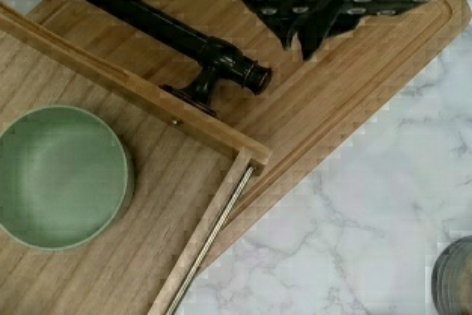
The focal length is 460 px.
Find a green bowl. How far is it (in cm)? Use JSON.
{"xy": [58, 175], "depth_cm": 41.5}
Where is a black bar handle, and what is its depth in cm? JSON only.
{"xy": [131, 9], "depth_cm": 37.0}
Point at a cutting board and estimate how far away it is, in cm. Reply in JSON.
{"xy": [365, 74], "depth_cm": 43.0}
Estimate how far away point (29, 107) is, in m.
0.435
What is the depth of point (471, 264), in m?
0.371
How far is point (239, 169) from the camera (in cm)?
32.4
